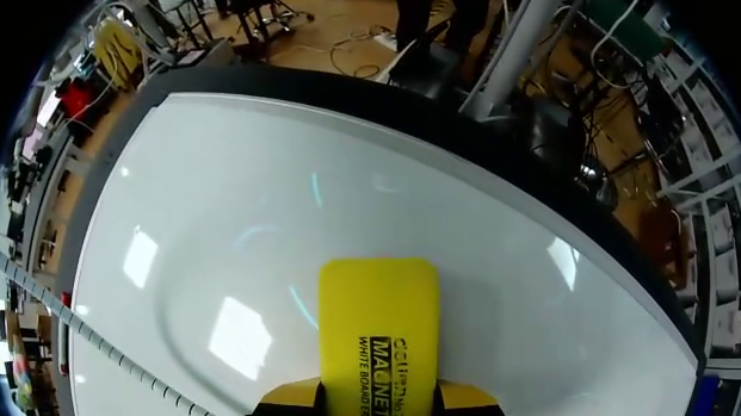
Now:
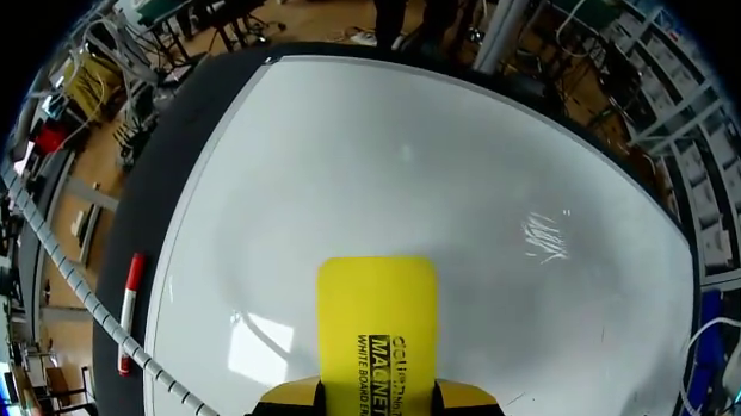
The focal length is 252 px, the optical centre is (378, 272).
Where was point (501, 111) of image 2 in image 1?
[371, 171]
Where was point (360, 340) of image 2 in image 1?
moved
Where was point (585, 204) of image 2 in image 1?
[497, 378]
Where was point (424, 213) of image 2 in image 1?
[183, 355]
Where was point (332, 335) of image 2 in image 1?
moved
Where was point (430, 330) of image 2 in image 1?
moved
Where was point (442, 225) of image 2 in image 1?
[197, 376]
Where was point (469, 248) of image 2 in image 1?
[222, 412]
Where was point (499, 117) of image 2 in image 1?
[356, 186]
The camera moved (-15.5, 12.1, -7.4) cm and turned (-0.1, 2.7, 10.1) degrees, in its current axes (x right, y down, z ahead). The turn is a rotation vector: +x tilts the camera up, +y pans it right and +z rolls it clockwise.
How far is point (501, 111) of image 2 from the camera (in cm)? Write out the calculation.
Same point in image 1: (371, 171)
Lens distortion: too large to triangulate
Estimated depth ≈ 20.9 cm
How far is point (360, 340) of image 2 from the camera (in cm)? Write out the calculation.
Same point in image 1: it moved, so can't triangulate
Estimated depth ≈ 9.1 cm
